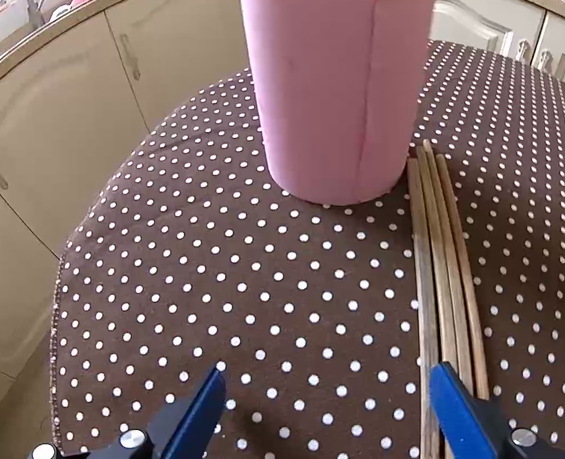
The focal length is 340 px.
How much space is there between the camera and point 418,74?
12.6cm

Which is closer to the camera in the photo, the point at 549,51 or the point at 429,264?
the point at 429,264

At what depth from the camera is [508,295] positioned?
0.422 feet

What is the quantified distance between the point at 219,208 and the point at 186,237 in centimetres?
2.5

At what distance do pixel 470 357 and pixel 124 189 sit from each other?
21.7 centimetres

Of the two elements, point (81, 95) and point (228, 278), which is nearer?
point (228, 278)

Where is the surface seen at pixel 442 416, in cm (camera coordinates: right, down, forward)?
(5.2, 6.0, 8.8)

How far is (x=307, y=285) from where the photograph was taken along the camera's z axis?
146mm

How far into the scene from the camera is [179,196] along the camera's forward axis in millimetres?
193

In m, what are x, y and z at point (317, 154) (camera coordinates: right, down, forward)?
(0.015, -0.034, 0.151)

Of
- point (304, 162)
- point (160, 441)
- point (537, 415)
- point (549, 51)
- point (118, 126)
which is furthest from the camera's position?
point (118, 126)

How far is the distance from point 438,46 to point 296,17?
0.30 metres

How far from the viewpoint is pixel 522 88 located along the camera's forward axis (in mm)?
250

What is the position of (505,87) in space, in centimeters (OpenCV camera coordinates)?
(20.4, -14.7, 25.0)

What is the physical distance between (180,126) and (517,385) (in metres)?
0.27

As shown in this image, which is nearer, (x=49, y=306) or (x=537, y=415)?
(x=537, y=415)

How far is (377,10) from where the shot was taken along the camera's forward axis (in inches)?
3.60

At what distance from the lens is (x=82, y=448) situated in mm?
107

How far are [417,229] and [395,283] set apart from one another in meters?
0.03

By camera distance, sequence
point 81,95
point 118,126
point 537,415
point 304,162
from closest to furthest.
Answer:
point 537,415, point 304,162, point 81,95, point 118,126

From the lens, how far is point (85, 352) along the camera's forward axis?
0.454 feet

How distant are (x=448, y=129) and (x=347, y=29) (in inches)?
5.61

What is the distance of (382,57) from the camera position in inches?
4.28
